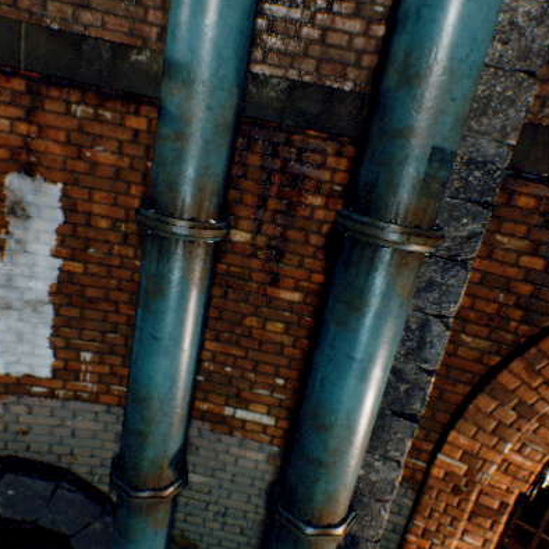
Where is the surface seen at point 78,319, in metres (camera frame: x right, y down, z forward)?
(-1.52, 0.36, 3.44)

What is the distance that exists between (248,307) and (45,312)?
156 cm

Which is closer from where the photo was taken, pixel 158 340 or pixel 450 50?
pixel 450 50

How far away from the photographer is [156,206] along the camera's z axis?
2687 mm

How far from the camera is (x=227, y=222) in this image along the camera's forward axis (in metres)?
2.85

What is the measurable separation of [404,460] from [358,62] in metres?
2.95

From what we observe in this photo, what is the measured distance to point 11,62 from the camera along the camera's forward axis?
2.78 metres

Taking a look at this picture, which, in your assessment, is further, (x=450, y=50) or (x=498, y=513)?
(x=498, y=513)

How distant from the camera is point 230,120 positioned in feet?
8.58

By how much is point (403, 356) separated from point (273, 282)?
1.07 meters

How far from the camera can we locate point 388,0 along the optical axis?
2.82 m

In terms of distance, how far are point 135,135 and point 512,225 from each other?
2601 millimetres

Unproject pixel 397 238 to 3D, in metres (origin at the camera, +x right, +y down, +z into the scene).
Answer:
(0.68, -0.19, 2.47)

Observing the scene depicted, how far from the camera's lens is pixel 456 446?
10.6ft

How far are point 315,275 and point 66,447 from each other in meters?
2.60

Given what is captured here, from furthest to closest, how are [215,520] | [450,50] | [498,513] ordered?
1. [215,520]
2. [498,513]
3. [450,50]

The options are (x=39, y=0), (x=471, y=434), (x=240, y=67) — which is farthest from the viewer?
(x=471, y=434)

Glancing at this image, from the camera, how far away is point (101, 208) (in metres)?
3.21

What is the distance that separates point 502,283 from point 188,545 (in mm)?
3558

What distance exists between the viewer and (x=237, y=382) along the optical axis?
361cm

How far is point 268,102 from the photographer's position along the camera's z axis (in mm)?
2935

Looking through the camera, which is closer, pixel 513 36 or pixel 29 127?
pixel 513 36

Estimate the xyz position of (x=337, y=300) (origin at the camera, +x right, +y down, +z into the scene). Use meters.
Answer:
(0.39, 0.16, 2.78)
